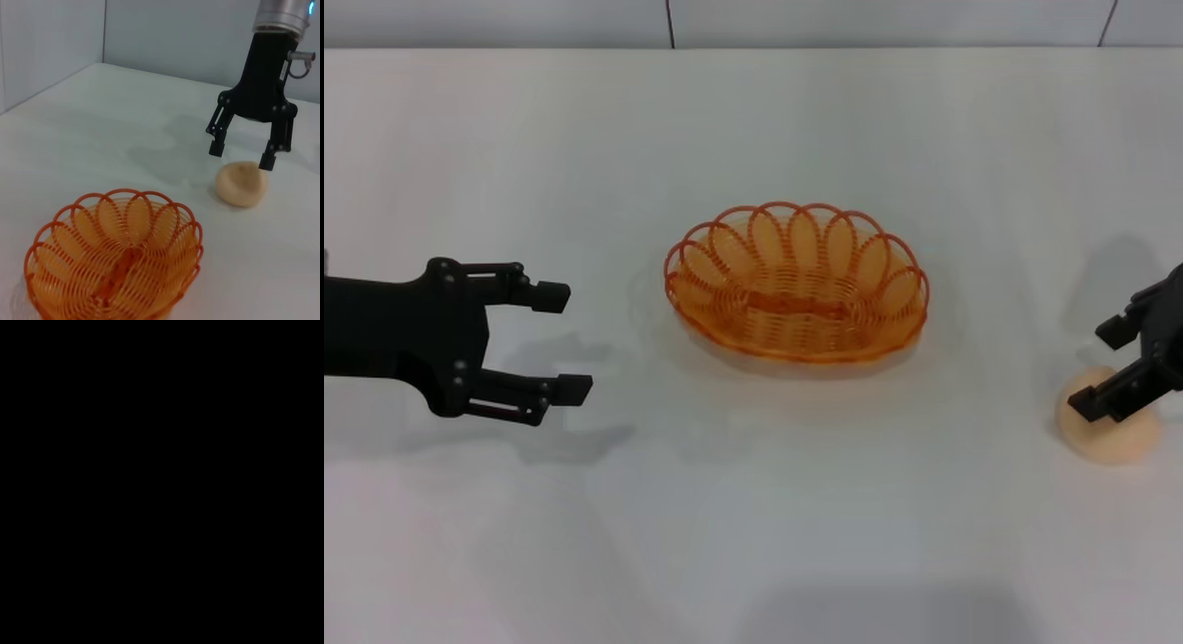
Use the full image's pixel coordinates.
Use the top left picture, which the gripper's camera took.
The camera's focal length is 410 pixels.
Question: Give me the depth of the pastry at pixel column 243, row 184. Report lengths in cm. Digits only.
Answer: 47.9

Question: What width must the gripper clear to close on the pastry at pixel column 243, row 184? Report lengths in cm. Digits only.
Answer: 5.9

